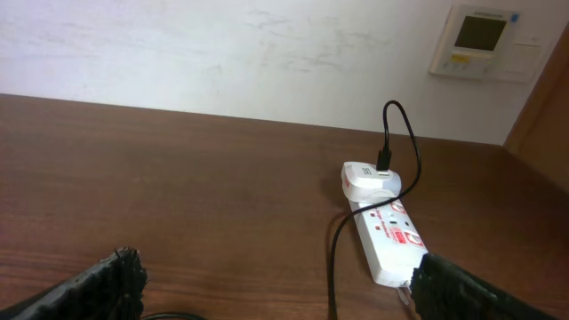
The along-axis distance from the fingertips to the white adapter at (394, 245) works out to 16.7 cm.
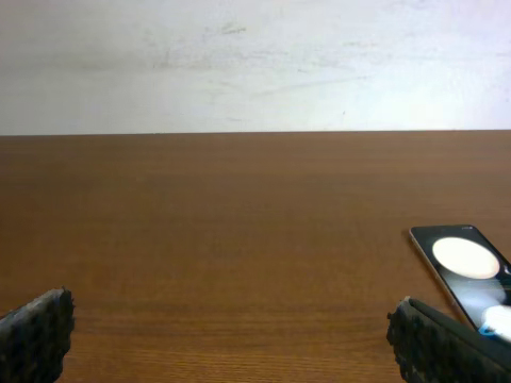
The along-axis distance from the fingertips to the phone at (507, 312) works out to 13.7 cm.
